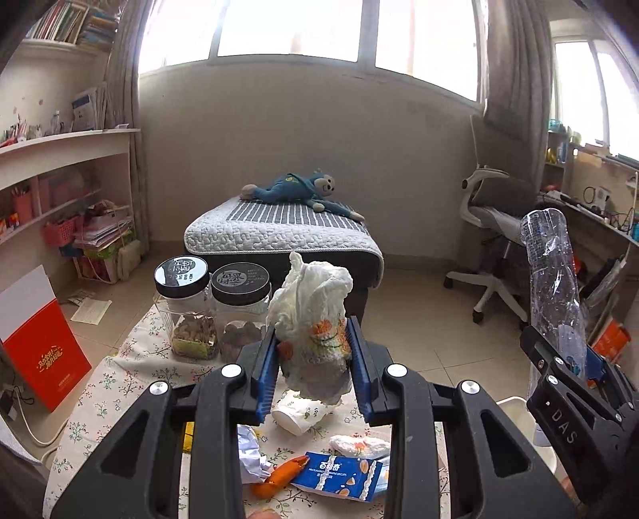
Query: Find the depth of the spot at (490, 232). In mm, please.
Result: Its depth is about 1021 millimeters.
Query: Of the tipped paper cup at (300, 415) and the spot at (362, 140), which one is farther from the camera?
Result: I think the spot at (362, 140).
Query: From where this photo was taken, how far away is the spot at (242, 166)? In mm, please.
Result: 1101 millimeters.
